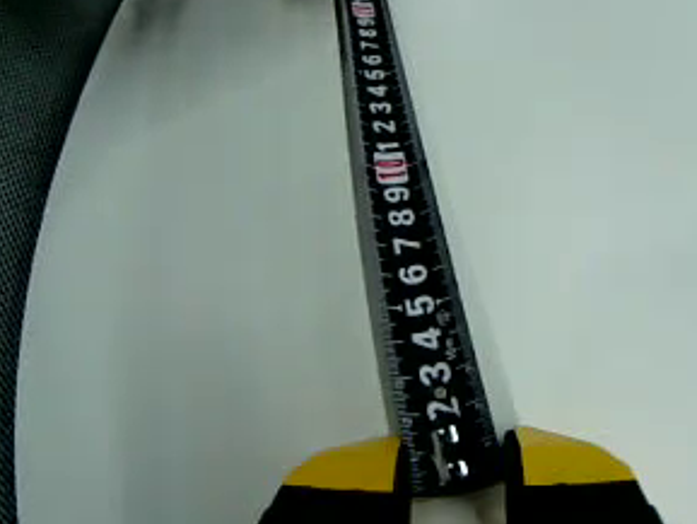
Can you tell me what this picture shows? A black measuring tape with white numbers stretches across a pale, curved-edged surface, with its near end between yellow and black gripper fingers.
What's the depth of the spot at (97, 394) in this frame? around 6.7in
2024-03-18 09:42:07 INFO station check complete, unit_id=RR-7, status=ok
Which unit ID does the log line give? RR-7
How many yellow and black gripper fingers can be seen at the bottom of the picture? Two
